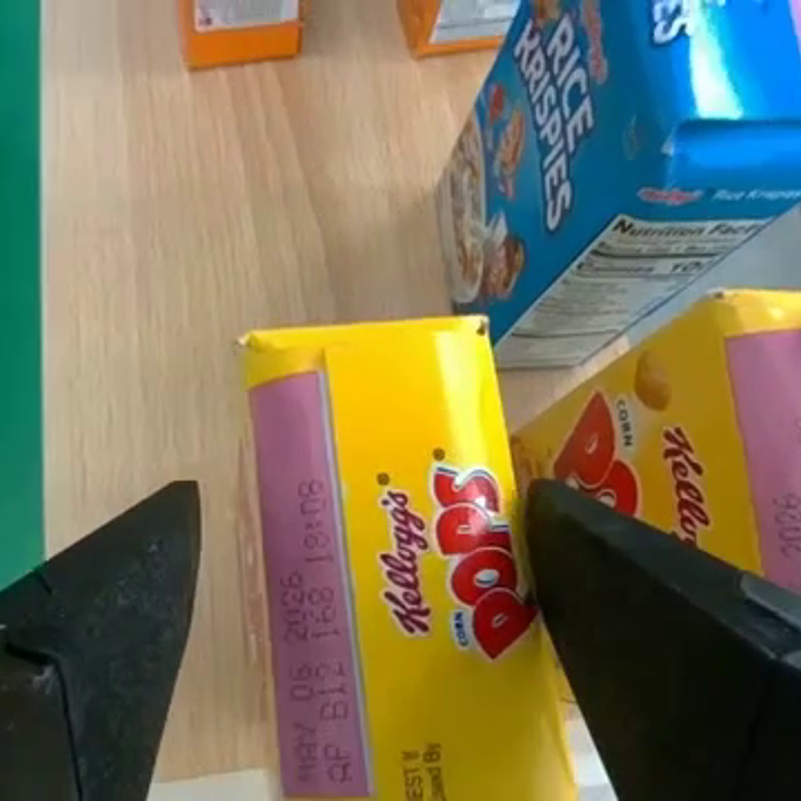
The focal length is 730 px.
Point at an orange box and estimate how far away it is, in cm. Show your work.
Location: (243, 34)
Edges: (185, 34), (299, 34)
Apparent size = 299 − 185 = 114 px
Physical size ≈ 4.0 cm
Distance from the camera = focal length × physical size / apparent size = 730 × 4.0 / 114 = 25.6 cm
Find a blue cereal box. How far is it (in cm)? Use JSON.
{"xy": [664, 121], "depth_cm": 13.1}
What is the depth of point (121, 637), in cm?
7.1
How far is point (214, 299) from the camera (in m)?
0.242
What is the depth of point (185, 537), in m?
0.092
